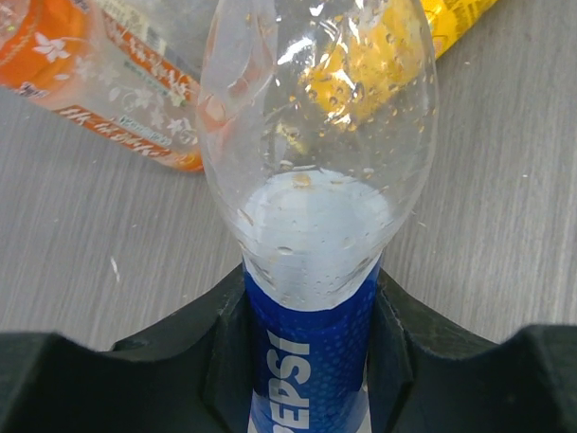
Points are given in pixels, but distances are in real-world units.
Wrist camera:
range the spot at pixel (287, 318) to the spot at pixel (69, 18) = 19.9 centimetres.
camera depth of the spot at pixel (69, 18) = 21.0 centimetres.
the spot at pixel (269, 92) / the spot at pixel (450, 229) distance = 22.5 centimetres.
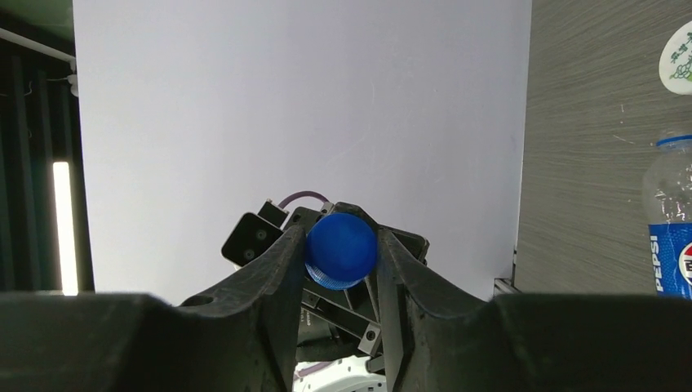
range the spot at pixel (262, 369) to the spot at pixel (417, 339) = 3.5 centimetres.
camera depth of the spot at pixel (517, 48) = 75.3 centimetres.
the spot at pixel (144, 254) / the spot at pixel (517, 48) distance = 93.7 centimetres.
